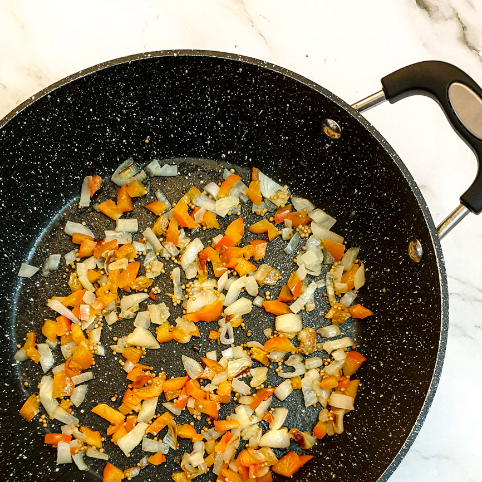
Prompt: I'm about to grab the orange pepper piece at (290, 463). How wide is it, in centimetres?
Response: 1.2cm

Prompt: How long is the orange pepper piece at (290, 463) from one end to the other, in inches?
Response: 1.0in

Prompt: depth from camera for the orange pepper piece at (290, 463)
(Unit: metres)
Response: 0.451m

